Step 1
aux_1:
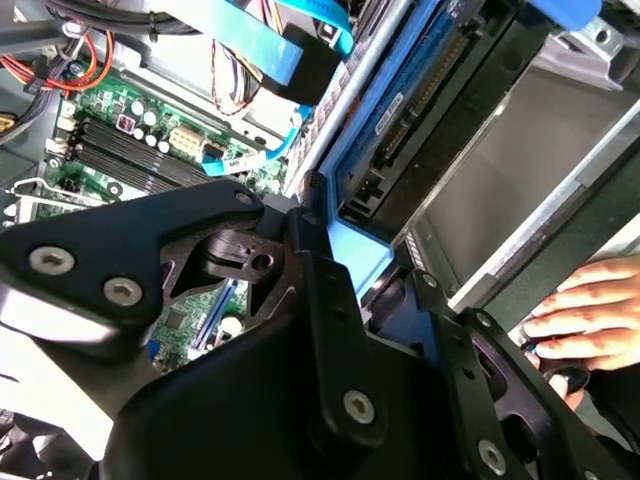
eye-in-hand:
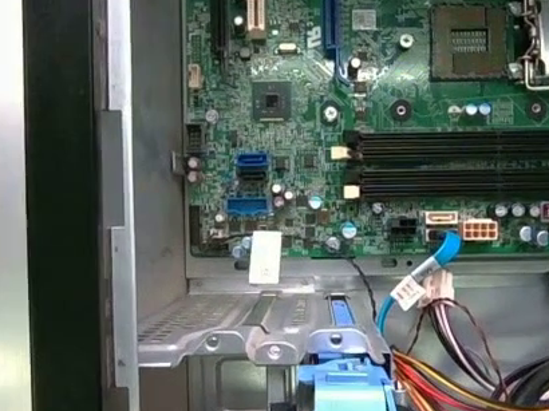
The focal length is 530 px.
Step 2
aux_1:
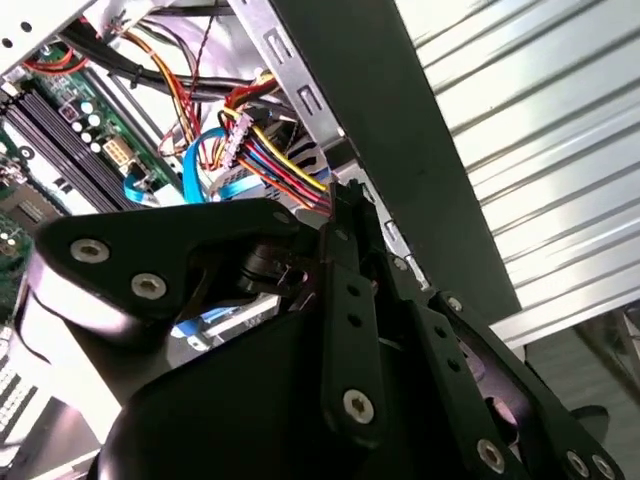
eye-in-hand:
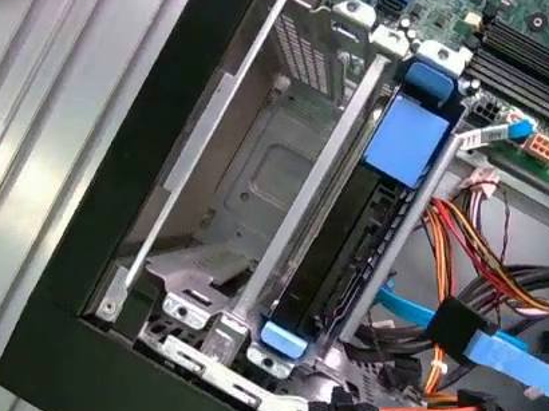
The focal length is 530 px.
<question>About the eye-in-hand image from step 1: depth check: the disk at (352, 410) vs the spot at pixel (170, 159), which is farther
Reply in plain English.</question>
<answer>The spot at pixel (170, 159) is more distant.</answer>
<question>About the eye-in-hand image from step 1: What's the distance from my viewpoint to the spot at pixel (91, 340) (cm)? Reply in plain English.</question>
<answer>About 14.4 cm from the camera.</answer>
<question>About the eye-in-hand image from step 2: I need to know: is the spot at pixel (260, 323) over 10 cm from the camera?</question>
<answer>Yep.</answer>
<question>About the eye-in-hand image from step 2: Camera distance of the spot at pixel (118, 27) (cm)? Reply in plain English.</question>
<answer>Roughly 36.4 cm from the viewpoint.</answer>
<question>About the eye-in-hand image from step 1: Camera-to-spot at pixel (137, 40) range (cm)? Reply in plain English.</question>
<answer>23.2 cm or so.</answer>
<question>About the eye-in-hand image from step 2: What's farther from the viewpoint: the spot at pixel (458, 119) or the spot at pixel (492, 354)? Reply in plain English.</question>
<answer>It would be the spot at pixel (458, 119).</answer>
